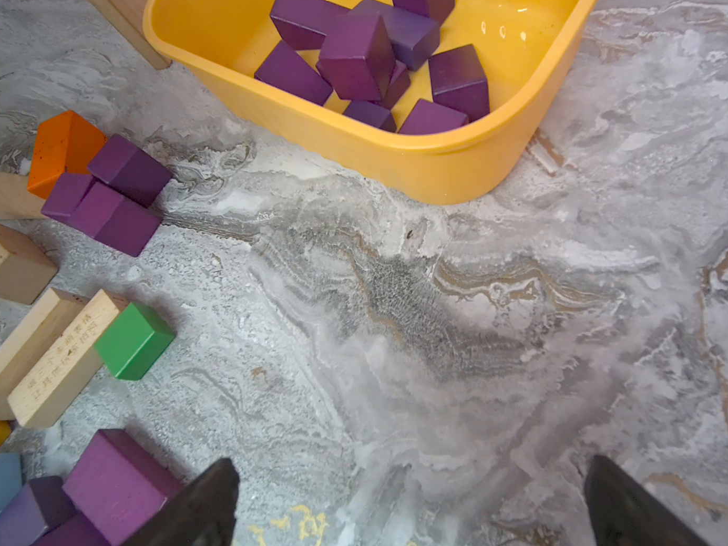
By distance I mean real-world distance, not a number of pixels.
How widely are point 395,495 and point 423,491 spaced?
0.042 feet

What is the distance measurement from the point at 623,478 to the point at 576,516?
7.0 centimetres

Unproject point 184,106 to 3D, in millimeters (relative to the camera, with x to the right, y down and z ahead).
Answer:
(-139, -123, 300)

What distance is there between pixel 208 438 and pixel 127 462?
0.037 m

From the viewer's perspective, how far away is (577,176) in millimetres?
174

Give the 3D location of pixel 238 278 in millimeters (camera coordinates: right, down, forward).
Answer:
(-74, 3, 224)

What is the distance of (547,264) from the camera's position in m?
0.165

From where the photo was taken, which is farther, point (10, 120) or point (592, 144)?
point (10, 120)

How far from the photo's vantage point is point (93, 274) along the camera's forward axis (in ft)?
0.874

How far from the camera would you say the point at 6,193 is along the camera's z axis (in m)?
0.304

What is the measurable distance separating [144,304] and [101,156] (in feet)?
0.335

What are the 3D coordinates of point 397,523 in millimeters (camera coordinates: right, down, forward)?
(15, 101, 151)

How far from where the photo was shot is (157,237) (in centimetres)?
25.9

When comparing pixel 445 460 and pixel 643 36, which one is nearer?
pixel 445 460

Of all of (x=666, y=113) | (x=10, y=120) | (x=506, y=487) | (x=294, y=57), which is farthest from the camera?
(x=10, y=120)

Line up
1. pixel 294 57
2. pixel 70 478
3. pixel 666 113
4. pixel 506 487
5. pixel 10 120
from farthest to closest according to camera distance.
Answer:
1. pixel 10 120
2. pixel 294 57
3. pixel 70 478
4. pixel 666 113
5. pixel 506 487

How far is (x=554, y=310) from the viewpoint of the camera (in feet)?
0.514

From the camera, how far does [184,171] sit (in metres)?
0.274

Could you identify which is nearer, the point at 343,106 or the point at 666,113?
the point at 666,113

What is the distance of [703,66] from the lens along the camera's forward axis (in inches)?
6.72

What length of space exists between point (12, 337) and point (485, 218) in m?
0.278

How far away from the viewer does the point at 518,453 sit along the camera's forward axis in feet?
0.470

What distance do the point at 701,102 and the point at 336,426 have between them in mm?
242
